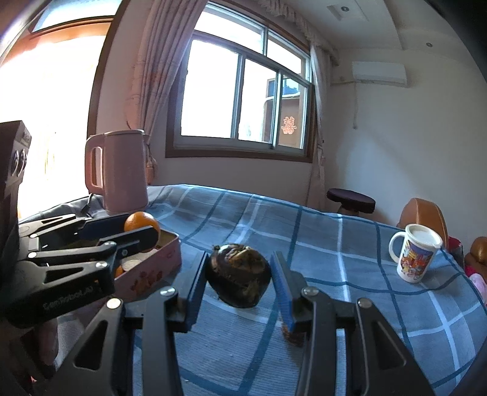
The dark brown mangosteen located at column 239, row 275 is approximately 0.04 m in width.
Comparing the box located at column 152, row 265 and the dark brown mangosteen located at column 239, row 275, the more distant object is the box.
